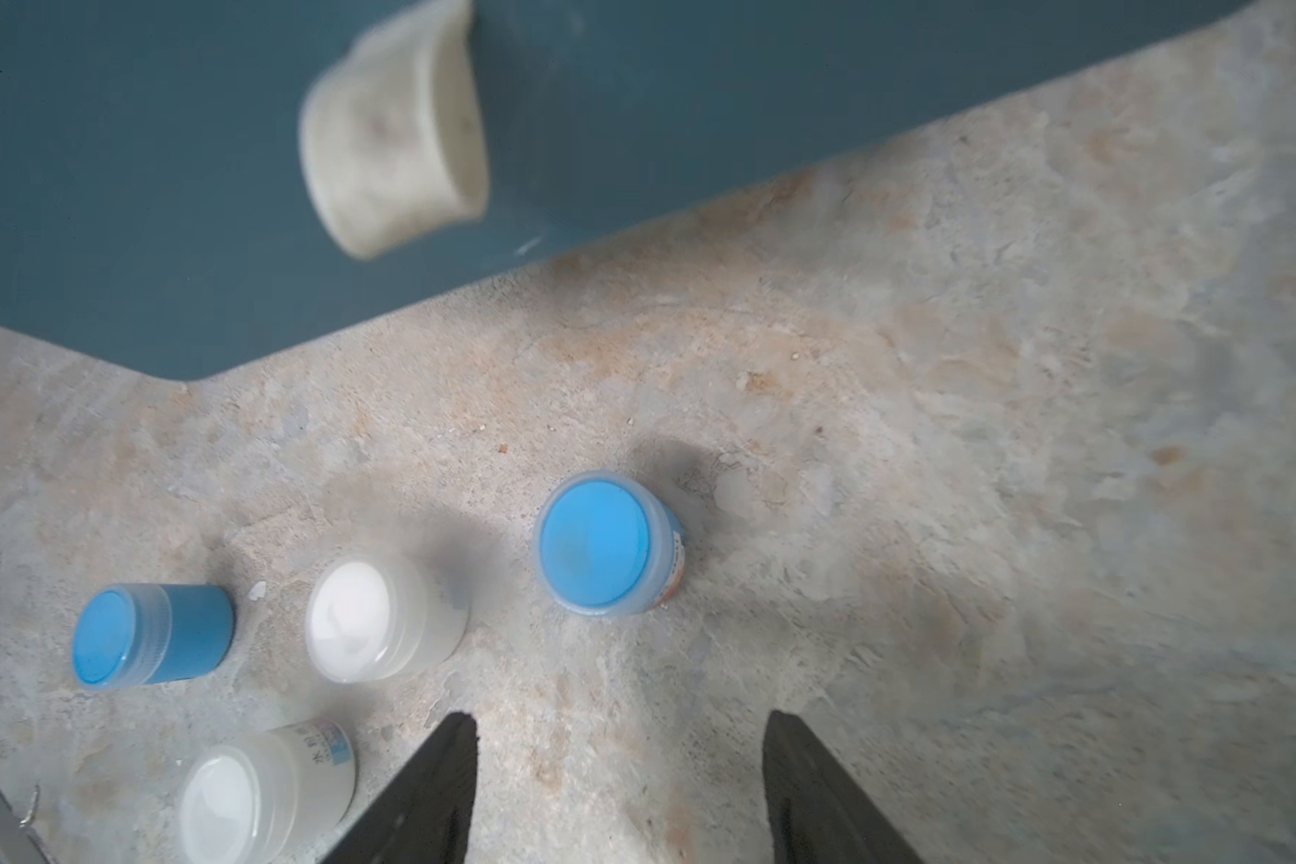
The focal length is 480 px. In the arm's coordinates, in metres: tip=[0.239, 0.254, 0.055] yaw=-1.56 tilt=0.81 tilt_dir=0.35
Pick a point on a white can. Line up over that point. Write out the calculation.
White can: at (268, 787)
Going straight down, the gripper lands at: (678, 691)
Gap right in the picture ≈ -0.113 m
Gap up in the picture ≈ -0.026 m
Picture right, in the arm's axes = (cos(yaw), sin(yaw)) = (cos(-1.56), sin(-1.56)) = (0.011, -1.000)
Picture up, in the arm's axes = (-sin(yaw), cos(yaw)) = (1.000, 0.011)
Move = gap right × picture right + gap up × picture up = -0.113 × (0.011, -1.000) + (-0.026) × (1.000, 0.011) = (-0.027, 0.113) m
Target = tip + move = (0.239, 0.254) + (-0.027, 0.113) = (0.212, 0.367) m
Distance to move = √((-0.027)² + 0.113²) = 0.116 m
Lined up to begin with (within 0.02 m)? 0.116 ≥ 0.02, so no
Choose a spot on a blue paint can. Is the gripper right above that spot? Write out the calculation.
Blue paint can: at (153, 634)
Going straight down, the gripper lands at: (678, 691)
Gap right in the picture ≈ -0.182 m
Gap up in the picture ≈ 0.011 m
Picture right, in the arm's axes = (cos(yaw), sin(yaw)) = (cos(-1.56), sin(-1.56)) = (0.011, -1.000)
Picture up, in the arm's axes = (-sin(yaw), cos(yaw)) = (1.000, 0.011)
Move = gap right × picture right + gap up × picture up = -0.182 × (0.011, -1.000) + 0.011 × (1.000, 0.011) = (0.009, 0.182) m
Target = tip + move = (0.239, 0.254) + (0.009, 0.182) = (0.248, 0.436) m
Distance to move = √(0.009² + 0.182²) = 0.182 m
Lined up (within 0.02 m)? 0.182 ≥ 0.02, so no
